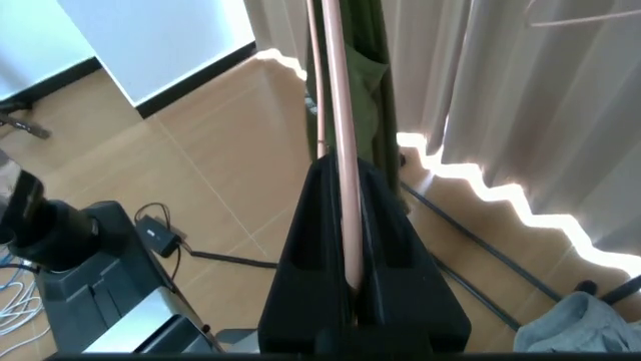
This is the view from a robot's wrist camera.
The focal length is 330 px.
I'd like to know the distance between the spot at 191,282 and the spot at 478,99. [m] 1.16
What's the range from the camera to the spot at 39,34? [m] 1.91
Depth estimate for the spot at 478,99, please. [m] 0.97
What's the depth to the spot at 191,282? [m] 1.20
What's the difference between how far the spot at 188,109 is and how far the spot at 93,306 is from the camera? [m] 1.32
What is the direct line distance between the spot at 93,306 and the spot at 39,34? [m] 2.27
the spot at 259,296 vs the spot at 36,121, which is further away spot at 36,121
